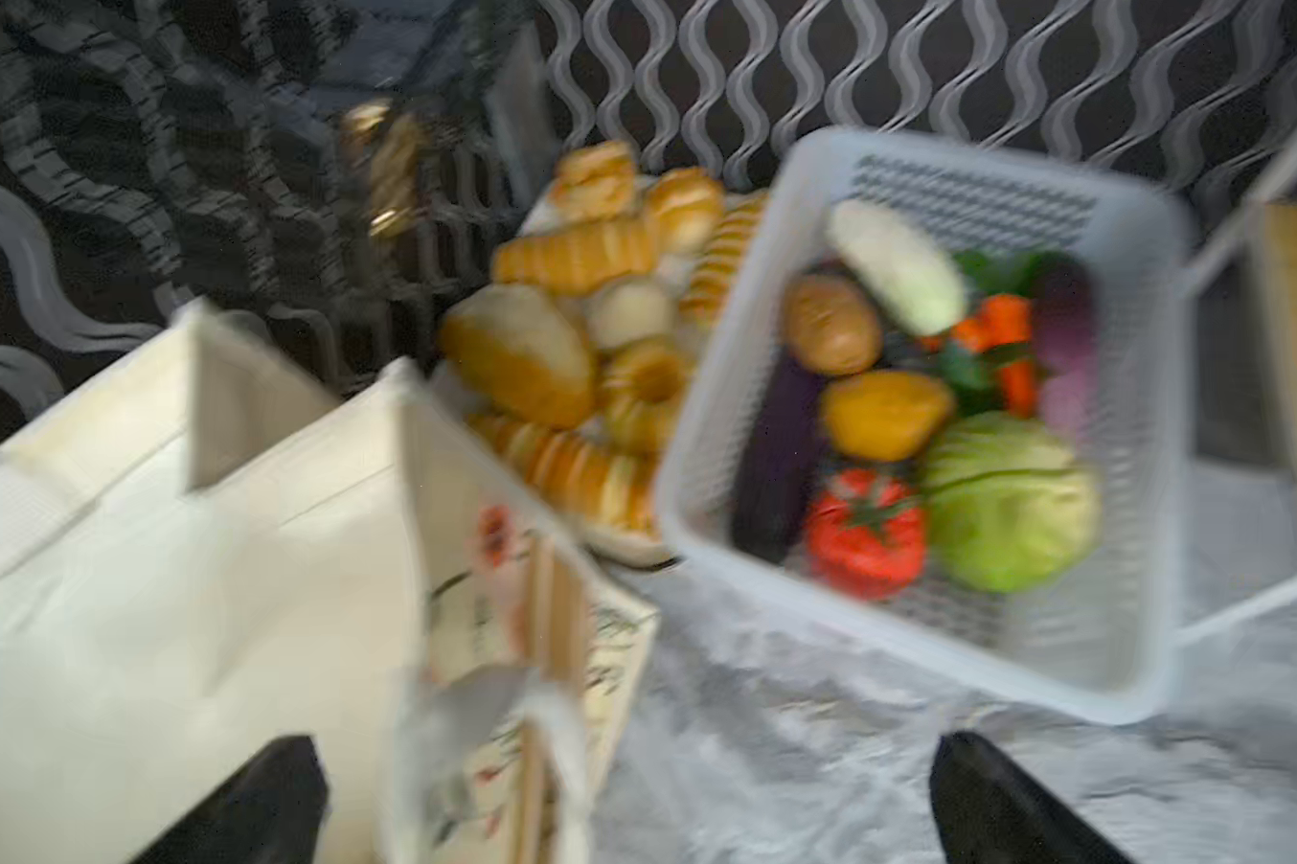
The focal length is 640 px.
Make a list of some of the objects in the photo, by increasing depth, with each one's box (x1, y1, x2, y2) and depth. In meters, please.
1. white plastic basket: [655, 128, 1194, 723]; 0.341 m
2. green cabbage: [917, 413, 1101, 593]; 0.363 m
3. red tomato: [805, 468, 925, 601]; 0.388 m
4. yellow vegetable: [822, 370, 954, 462]; 0.430 m
5. purple eggplant: [730, 352, 827, 564]; 0.442 m
6. brown potato: [783, 274, 881, 376]; 0.443 m
7. orange carrot: [995, 357, 1037, 419]; 0.445 m
8. purple eggplant: [1031, 253, 1097, 442]; 0.451 m
9. bread: [467, 414, 671, 566]; 0.454 m
10. orange carrot: [979, 294, 1031, 345]; 0.474 m
11. bread: [598, 336, 691, 456]; 0.477 m
12. bread: [438, 284, 595, 428]; 0.483 m
13. bread: [584, 275, 676, 355]; 0.512 m
14. bread: [680, 192, 767, 328]; 0.529 m
15. bread: [491, 216, 659, 296]; 0.550 m
16. bread: [644, 168, 724, 257]; 0.557 m
17. bread: [549, 141, 638, 224]; 0.583 m

